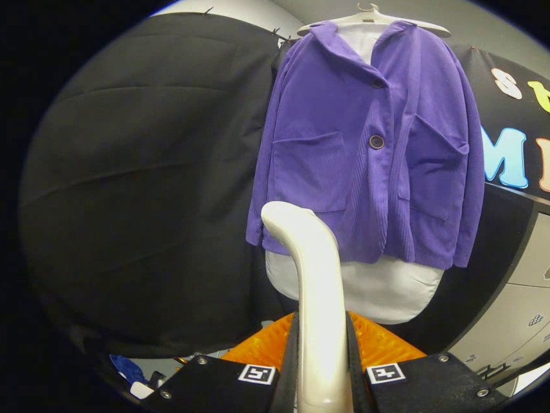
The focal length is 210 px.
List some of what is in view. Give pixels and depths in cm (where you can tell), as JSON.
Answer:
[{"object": "purple jacket", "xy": [367, 152], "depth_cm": 25.3}, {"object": "white garment", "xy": [380, 293], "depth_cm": 26.3}, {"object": "white hanger", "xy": [372, 17]}, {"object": "garment steamer", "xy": [315, 293], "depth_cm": 11.6}]

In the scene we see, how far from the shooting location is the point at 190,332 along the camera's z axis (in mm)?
815

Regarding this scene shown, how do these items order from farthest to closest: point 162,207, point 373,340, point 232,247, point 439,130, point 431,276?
1. point 232,247
2. point 162,207
3. point 431,276
4. point 439,130
5. point 373,340

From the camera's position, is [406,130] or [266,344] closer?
[266,344]

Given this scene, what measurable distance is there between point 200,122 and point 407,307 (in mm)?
930

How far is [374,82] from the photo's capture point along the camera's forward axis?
0.24 meters

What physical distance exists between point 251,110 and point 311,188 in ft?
2.50

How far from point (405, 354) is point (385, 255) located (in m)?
0.21

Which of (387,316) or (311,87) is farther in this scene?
(311,87)

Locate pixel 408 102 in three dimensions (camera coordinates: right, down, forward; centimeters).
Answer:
(17.0, -17.2, 21.4)

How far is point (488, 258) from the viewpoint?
0.21 metres

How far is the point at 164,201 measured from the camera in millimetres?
738

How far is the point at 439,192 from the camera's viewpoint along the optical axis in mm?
218

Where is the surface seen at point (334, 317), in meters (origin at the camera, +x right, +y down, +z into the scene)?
(0.032, 0.074, 0.103)

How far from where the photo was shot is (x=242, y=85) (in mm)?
829

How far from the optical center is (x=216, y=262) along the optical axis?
2.935 feet

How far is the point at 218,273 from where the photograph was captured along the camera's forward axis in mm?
901

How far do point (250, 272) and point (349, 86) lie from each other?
0.97 meters
